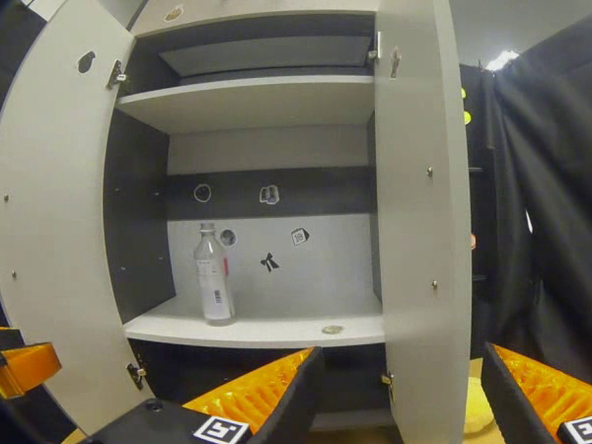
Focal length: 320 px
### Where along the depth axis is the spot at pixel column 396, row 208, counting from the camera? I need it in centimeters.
34.3 cm

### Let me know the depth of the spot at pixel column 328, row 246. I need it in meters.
0.702 m

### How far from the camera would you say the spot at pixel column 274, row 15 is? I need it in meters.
0.426 m

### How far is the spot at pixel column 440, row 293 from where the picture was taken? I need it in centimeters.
21.6 cm

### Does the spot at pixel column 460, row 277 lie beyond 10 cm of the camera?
Yes

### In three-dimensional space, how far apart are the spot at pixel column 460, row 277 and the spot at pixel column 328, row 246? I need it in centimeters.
51.7 cm

